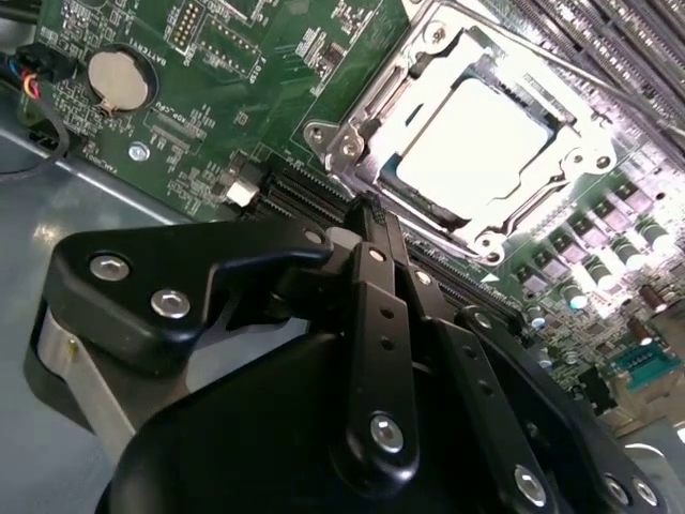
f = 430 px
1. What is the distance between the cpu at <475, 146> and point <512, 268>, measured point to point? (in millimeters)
Around 68 millimeters.
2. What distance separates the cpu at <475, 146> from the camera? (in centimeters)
Around 15.1 centimeters.
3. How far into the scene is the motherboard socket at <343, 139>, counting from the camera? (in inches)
Around 6.1 inches.
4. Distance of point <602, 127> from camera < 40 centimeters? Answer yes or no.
Yes.
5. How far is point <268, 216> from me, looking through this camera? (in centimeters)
Around 17.6 centimeters.
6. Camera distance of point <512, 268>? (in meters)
Around 0.192 meters.
